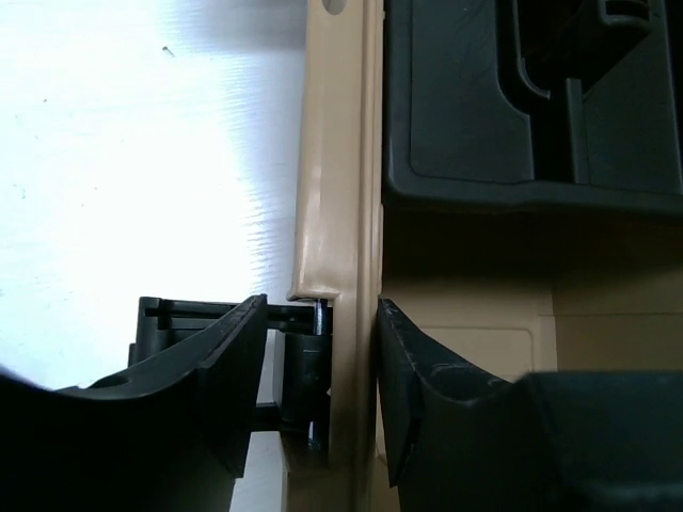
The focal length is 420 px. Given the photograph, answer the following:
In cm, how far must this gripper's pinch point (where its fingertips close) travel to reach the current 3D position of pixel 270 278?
15.1

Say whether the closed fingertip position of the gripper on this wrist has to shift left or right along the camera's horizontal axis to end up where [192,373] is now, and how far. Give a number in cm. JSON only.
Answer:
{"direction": "left", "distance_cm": 2.2}

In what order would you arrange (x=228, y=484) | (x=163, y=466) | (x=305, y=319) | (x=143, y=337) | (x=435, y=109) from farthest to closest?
(x=435, y=109), (x=305, y=319), (x=143, y=337), (x=228, y=484), (x=163, y=466)

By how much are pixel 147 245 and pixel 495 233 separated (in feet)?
0.85

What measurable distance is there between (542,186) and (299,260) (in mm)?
92

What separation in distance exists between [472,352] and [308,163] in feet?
0.79

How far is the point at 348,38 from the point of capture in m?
0.14

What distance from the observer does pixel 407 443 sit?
84mm

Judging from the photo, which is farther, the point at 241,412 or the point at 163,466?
the point at 241,412

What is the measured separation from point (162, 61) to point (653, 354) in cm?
37.9

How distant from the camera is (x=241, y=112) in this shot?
30.6 cm

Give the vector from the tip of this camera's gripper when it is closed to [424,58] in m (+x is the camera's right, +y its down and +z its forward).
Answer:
(0.048, -0.112, 0.047)

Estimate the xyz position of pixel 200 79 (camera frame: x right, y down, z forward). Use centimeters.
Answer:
(-9.7, -13.2, 30.3)

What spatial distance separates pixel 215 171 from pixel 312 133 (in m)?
0.18

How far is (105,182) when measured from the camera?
0.918 feet

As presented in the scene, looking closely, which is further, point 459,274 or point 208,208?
point 459,274

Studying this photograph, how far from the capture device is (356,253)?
131 mm

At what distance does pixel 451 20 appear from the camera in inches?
7.84

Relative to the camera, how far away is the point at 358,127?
13.6cm

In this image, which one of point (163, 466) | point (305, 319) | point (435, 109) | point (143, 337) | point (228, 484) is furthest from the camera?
point (435, 109)

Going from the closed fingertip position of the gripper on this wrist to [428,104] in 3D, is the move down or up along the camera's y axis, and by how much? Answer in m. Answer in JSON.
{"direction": "up", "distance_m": 0.089}

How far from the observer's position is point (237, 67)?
1.017ft

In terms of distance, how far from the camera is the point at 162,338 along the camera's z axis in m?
0.13

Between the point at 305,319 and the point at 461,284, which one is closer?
the point at 305,319

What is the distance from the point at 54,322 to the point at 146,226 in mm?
82

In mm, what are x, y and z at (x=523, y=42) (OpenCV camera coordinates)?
(91, -104, 198)

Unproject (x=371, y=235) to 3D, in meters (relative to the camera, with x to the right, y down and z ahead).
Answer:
(0.012, -0.008, 0.131)
